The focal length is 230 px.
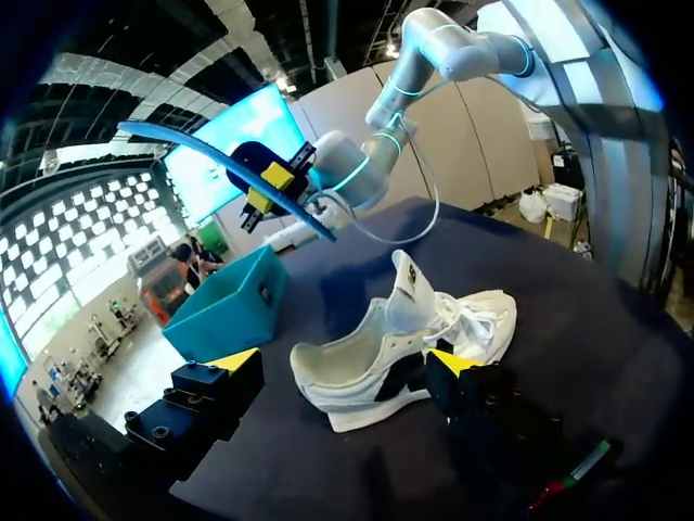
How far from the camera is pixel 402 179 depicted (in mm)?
2127

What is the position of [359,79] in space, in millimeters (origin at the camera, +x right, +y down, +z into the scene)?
(138, -1782, 1662)

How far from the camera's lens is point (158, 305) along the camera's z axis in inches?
91.19

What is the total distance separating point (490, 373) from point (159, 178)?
7888 mm

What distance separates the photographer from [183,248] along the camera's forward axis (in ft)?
6.390

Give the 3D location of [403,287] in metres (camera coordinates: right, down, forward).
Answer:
(0.049, 0.018, 0.186)

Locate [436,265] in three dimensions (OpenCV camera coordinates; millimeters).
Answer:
(200, -1, 476)

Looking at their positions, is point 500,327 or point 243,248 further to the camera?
point 243,248

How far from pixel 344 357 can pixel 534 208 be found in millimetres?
2357

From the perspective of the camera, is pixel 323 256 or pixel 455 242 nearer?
pixel 455 242

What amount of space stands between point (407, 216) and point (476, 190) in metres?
1.905

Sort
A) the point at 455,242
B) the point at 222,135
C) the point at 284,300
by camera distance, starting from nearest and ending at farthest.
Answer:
the point at 455,242
the point at 284,300
the point at 222,135

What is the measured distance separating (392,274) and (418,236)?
17.9 cm

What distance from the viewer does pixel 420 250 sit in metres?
0.568

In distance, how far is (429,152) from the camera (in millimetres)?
1972

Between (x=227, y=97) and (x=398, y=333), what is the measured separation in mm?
6743

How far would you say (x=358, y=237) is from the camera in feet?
2.837

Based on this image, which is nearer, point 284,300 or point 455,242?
point 455,242

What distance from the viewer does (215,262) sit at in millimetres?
2168

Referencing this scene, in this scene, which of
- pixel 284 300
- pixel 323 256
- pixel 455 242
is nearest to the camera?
pixel 455 242

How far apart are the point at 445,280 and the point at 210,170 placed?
5.408ft

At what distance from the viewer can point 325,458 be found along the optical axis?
204 millimetres

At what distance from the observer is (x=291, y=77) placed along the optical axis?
180.70 inches
